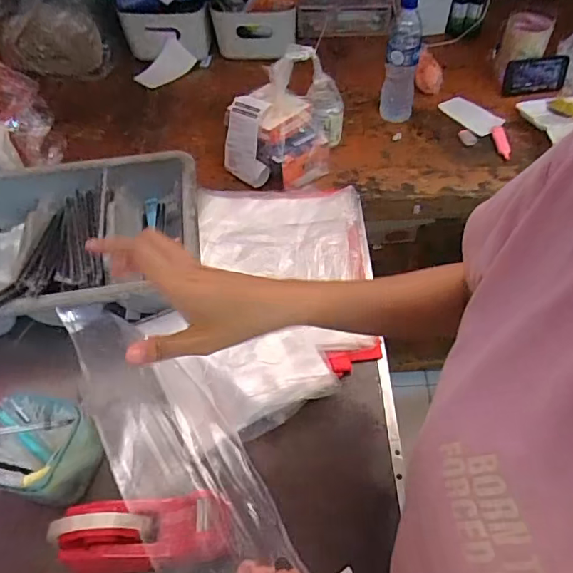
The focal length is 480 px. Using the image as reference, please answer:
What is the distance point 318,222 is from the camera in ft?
2.65

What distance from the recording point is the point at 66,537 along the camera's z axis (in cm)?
46.8

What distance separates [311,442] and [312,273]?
0.841 feet

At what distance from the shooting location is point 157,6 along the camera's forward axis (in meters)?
1.05

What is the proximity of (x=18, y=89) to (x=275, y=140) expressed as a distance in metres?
0.43

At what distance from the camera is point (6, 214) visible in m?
0.83

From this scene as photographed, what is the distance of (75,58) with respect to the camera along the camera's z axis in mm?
1154

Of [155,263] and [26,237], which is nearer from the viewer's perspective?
[155,263]

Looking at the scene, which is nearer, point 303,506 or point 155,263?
point 155,263

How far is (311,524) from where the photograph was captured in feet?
1.79

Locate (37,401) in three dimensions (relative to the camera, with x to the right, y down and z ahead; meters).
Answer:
(-0.281, 0.131, 0.569)

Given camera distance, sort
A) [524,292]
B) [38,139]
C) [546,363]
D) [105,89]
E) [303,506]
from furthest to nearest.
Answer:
[105,89]
[38,139]
[303,506]
[524,292]
[546,363]

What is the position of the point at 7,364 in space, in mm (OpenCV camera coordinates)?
(-388, 110, 706)

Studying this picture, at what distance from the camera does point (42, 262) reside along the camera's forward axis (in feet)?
2.25

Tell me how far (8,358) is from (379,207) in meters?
0.66

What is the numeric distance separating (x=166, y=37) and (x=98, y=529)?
1029 mm

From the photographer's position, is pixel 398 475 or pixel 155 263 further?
pixel 398 475

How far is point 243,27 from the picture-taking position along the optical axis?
1.11 metres

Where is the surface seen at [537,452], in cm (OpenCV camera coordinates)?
(12.4, 8.2, 23.0)

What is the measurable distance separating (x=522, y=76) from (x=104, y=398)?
1.07 metres

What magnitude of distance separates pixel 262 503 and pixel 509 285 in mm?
219

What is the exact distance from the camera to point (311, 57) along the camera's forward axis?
32.80 inches

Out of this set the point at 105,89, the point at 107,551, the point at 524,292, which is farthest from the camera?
the point at 105,89
